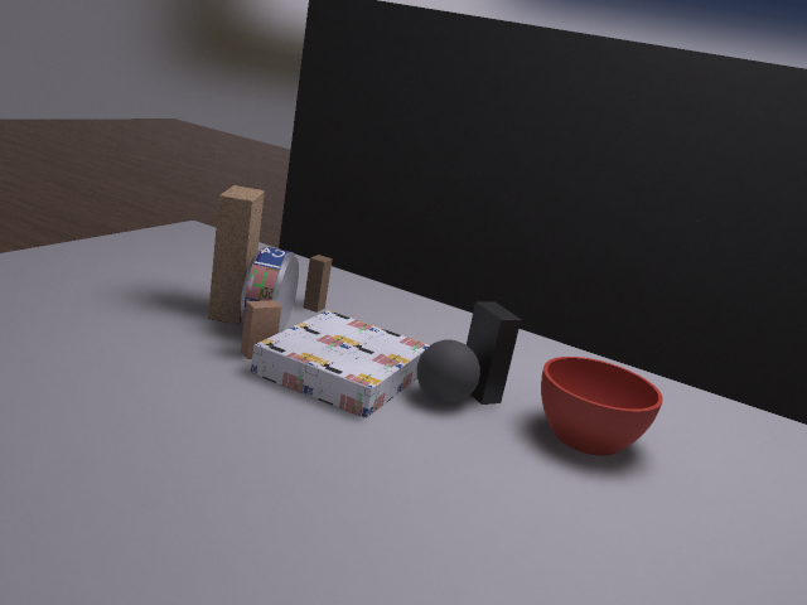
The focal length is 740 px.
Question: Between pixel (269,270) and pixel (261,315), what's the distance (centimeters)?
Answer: about 5.2cm

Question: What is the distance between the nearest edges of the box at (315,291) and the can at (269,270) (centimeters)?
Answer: about 3.9cm

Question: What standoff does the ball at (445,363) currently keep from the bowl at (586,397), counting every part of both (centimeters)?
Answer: about 5.4cm

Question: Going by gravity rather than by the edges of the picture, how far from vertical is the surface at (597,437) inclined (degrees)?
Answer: about 25 degrees

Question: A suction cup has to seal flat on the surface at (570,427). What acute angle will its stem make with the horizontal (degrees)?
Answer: about 24 degrees

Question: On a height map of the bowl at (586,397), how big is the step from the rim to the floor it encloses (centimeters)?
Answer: about 5.1cm

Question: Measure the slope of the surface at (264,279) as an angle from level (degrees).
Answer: about 56 degrees

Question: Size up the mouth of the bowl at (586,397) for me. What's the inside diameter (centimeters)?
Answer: about 9.5cm

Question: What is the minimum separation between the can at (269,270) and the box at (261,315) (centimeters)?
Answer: about 0.5cm

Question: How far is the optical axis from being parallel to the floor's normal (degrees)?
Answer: about 71 degrees

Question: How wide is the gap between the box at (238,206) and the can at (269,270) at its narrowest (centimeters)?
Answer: about 1.1cm

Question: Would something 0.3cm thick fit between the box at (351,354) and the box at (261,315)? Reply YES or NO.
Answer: YES

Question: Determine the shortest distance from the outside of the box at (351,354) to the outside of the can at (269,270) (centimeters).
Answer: about 2.1cm

